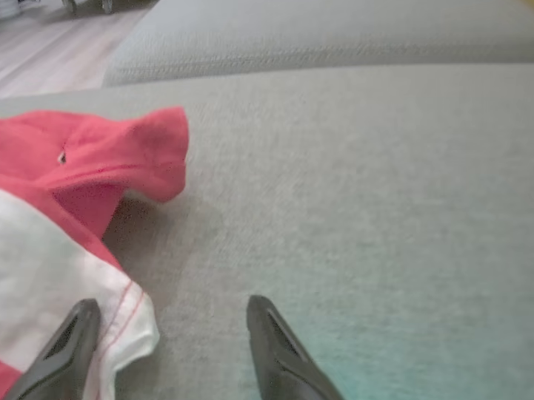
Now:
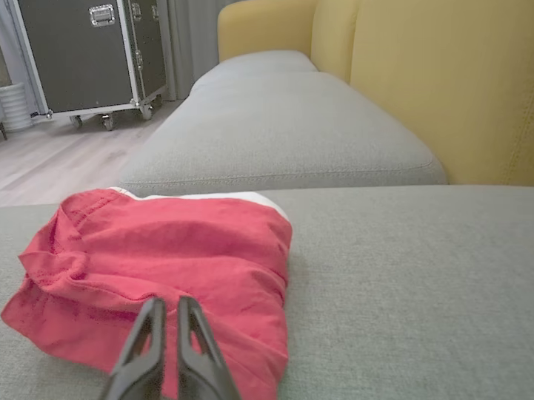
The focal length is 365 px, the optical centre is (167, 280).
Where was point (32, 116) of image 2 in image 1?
[19, 1]
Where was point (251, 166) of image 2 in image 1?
[294, 39]
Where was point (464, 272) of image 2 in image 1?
out of view
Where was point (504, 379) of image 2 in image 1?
out of view
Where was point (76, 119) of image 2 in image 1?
[70, 1]
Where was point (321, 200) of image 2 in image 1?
[424, 79]
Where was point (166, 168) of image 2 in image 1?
[175, 44]
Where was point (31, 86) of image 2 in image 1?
out of view
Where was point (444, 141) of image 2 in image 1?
out of view
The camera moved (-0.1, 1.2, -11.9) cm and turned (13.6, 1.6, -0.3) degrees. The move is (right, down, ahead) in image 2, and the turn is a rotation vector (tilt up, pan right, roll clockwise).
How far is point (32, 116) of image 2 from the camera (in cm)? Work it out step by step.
In image 1: (19, 1)
Lens distortion: too large to triangulate
Estimated depth ≈ 332.6 cm
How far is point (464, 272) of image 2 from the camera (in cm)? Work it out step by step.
In image 1: out of view, so can't triangulate
Estimated depth ≈ 24.4 cm
